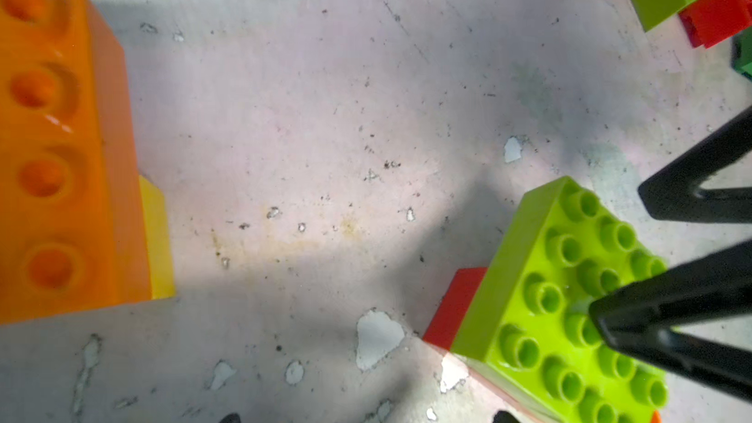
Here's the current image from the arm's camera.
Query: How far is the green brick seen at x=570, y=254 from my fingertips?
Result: The green brick seen at x=570, y=254 sits 80 mm from the gripper's fingertips.
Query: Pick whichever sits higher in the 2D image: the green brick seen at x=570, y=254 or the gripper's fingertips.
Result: In the 2D image, the green brick seen at x=570, y=254 appears higher than the gripper's fingertips.
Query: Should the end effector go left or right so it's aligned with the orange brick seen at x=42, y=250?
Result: With respect to the fingers, the orange brick seen at x=42, y=250 is located on the left.
